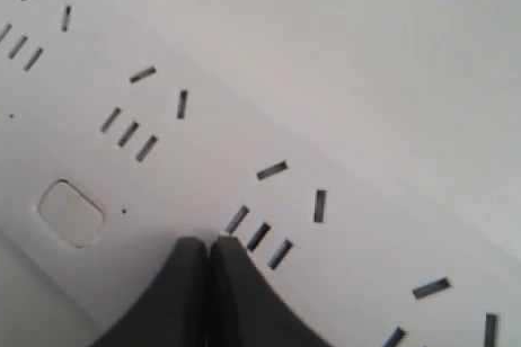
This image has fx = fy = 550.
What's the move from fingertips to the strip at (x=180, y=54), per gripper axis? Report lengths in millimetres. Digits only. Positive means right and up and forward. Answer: -6, +49, +38
